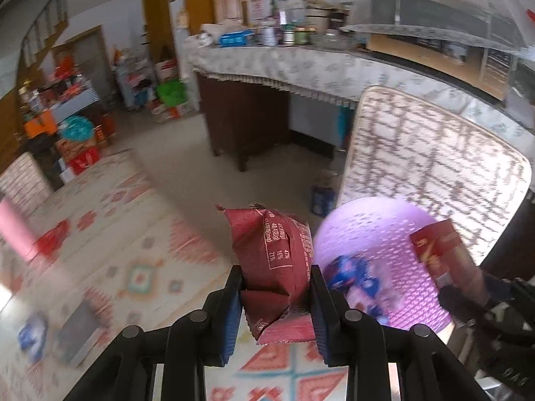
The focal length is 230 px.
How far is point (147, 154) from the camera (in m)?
1.964
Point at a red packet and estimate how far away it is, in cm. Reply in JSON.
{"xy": [441, 251], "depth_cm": 14.4}
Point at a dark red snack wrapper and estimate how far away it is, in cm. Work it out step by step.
Position in the image: (272, 246)
Opposite edges: (260, 206), (287, 314)
Apparent size = √((287 - 260)² + (314 - 206)²) = 111 px
Physical size ≈ 5.0 cm
Depth = focal length · physical size / apparent size = 230 · 5.0 / 111 = 10.4 cm
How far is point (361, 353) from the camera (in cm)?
5.7
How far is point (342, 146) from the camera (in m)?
1.166
